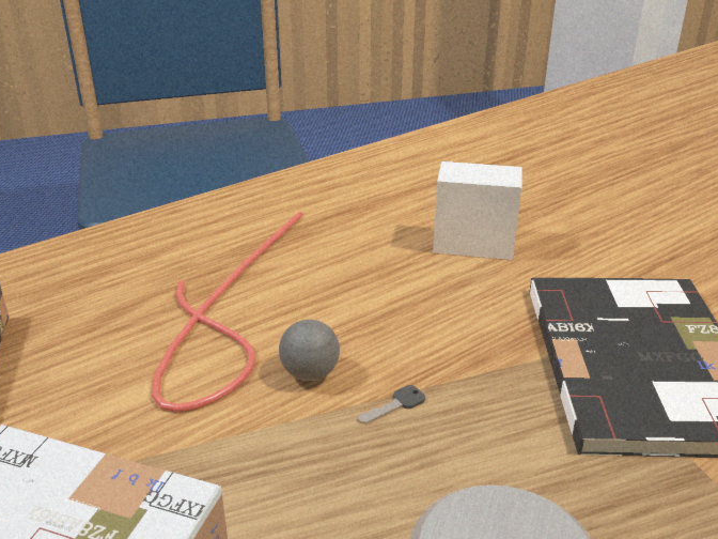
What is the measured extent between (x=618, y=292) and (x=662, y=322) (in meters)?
0.046

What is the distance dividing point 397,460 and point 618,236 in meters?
0.352

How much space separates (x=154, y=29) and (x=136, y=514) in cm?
138.1

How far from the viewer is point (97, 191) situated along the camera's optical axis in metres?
1.434

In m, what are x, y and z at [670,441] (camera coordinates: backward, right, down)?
(-0.492, 0.190, 0.105)

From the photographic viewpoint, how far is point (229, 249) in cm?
71.3

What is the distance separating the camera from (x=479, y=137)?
93.3 centimetres

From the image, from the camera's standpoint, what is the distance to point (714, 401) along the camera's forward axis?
522 millimetres

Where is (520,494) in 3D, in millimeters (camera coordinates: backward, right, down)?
(-329, 66, 92)

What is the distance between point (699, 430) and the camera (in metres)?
0.499

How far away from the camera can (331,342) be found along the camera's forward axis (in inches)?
21.32

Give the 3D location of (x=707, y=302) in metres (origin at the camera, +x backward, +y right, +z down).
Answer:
(-0.644, 0.279, 0.026)

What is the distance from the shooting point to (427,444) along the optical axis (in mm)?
507

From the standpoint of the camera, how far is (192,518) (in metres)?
0.364

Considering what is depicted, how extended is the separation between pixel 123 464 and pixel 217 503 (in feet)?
0.172

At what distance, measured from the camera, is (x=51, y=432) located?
1.685 feet
